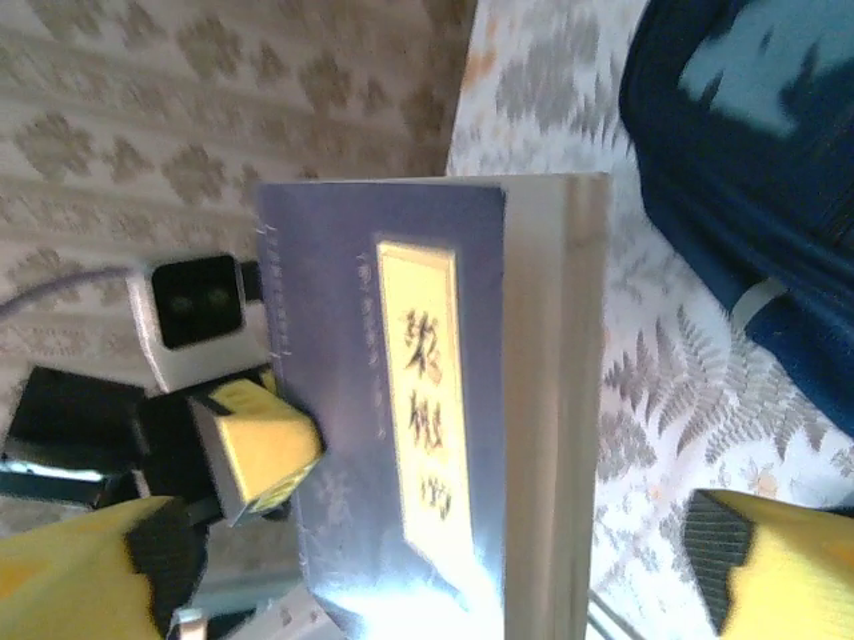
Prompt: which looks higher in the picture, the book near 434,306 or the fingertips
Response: the book near 434,306

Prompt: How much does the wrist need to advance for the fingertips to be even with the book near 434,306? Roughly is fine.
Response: 0.04 m

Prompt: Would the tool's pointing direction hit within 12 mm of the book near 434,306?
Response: nope

